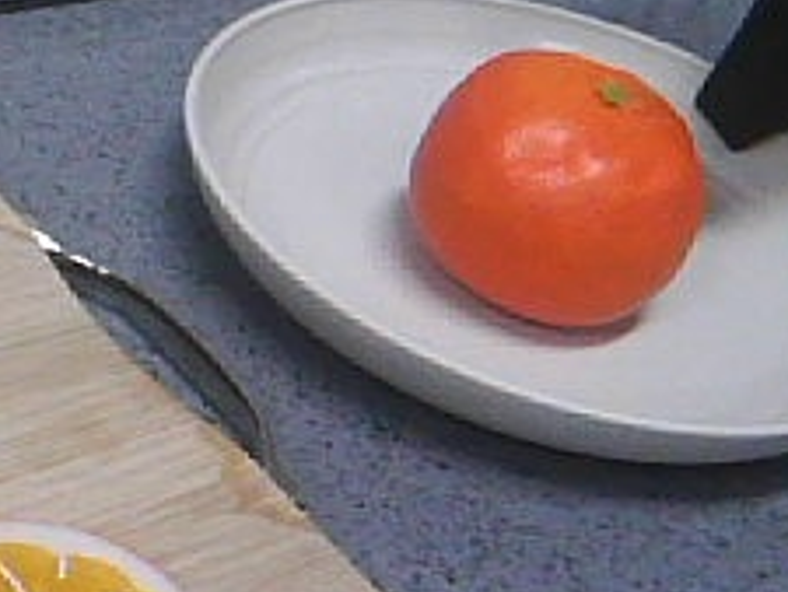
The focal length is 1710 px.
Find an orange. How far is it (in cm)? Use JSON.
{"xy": [558, 190], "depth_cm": 40.3}
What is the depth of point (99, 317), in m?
0.401
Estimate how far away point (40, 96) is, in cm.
47.9
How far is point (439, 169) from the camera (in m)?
0.421
